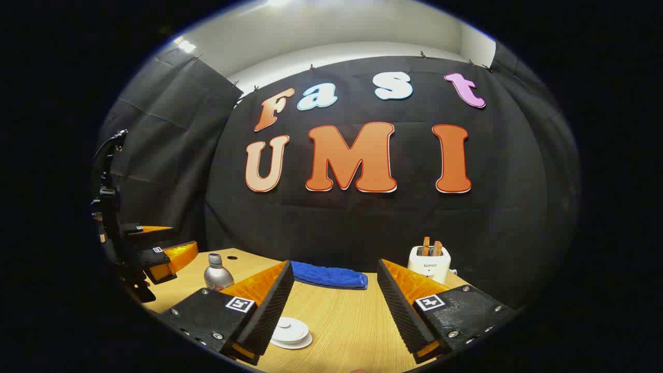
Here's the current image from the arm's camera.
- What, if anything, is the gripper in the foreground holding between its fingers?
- The gripper in the foreground is not holding anything between its fingers.
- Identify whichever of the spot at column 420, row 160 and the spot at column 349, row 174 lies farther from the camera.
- the spot at column 349, row 174
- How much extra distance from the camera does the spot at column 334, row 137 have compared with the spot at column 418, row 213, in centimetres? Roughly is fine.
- 13 centimeters
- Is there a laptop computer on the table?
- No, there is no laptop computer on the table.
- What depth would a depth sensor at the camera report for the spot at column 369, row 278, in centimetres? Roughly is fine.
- 55 centimeters
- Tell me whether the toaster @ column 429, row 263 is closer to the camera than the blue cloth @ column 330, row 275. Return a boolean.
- true
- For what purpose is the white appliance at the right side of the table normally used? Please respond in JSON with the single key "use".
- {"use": "toasting slices of bread"}
